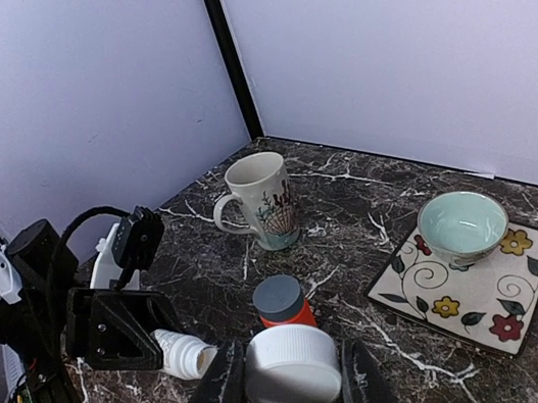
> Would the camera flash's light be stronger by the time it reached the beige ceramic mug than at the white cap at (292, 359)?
no
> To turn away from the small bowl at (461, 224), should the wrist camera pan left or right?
left
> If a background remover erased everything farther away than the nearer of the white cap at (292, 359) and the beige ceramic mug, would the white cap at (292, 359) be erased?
no
